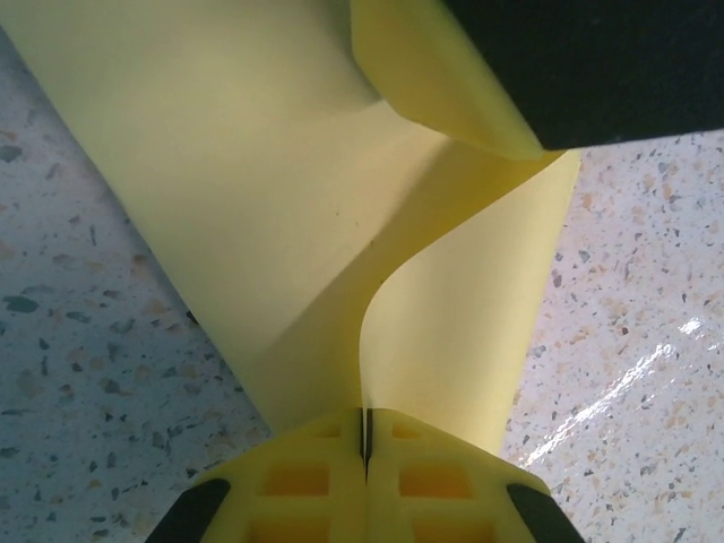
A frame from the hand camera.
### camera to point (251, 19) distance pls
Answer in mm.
81

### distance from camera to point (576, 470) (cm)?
12.0

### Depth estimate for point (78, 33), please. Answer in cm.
7.3

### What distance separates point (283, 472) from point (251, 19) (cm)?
8.0

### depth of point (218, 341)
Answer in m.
0.087

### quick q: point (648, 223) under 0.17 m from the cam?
yes

